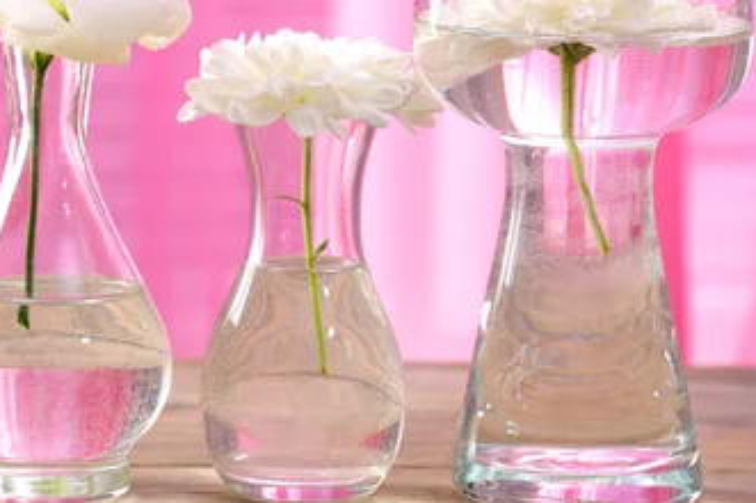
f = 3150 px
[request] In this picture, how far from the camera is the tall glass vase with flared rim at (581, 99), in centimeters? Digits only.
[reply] 94.4
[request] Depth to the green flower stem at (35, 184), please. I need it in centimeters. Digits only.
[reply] 97.5
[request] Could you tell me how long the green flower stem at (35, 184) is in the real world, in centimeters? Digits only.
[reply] 8.4
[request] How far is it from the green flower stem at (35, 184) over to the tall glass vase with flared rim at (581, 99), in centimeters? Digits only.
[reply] 16.9
